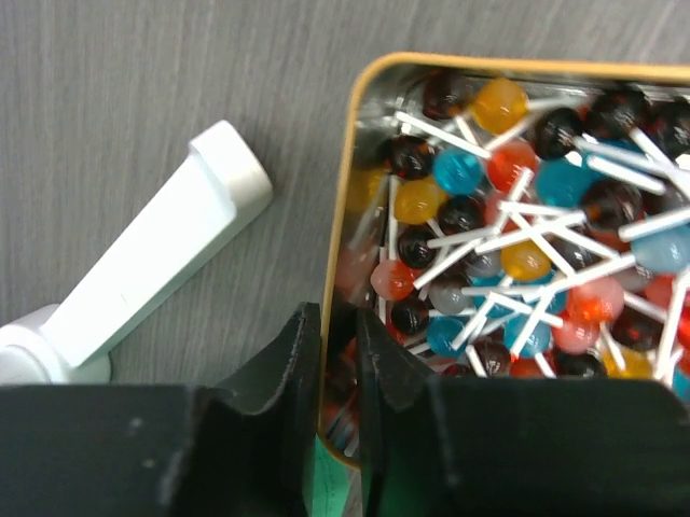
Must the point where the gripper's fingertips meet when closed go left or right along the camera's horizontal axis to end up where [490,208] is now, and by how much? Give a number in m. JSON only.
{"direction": "right", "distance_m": 0.045}

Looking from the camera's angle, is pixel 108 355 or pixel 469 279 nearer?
pixel 469 279

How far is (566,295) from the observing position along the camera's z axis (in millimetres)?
119

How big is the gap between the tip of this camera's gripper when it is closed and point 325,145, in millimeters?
60

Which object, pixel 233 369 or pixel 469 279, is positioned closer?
pixel 469 279

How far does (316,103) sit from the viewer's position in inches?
5.87

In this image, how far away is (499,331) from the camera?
0.427 ft

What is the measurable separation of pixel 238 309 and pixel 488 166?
0.406 ft

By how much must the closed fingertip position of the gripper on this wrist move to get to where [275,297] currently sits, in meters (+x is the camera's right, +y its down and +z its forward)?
(-0.027, -0.002, 0.032)

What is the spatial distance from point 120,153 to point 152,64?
4.4 centimetres

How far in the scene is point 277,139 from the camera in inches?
6.24

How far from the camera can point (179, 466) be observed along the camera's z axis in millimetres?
30

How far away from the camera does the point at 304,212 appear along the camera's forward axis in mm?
164

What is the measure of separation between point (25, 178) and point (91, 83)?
73 millimetres

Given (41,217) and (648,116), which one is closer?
(648,116)

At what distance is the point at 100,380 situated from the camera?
0.23 metres

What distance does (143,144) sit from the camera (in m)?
0.18

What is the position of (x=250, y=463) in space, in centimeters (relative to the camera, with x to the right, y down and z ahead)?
(-1.1, 2.4, 4.9)

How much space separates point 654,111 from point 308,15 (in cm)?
10.6

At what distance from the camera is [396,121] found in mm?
124

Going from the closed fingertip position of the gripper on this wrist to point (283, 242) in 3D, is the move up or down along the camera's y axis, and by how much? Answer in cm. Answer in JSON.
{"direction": "up", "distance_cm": 2.5}

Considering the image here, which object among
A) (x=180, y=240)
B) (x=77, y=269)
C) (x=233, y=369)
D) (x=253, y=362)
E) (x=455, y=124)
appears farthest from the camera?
(x=77, y=269)

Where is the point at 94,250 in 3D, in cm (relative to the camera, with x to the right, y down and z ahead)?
(-12.8, -0.5, 21.4)

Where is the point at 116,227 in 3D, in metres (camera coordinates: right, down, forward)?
(-0.111, -0.016, 0.203)

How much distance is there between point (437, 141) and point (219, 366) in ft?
0.49

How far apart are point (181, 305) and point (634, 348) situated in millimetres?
181

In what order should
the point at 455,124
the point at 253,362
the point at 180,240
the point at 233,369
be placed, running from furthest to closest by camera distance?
1. the point at 233,369
2. the point at 180,240
3. the point at 455,124
4. the point at 253,362
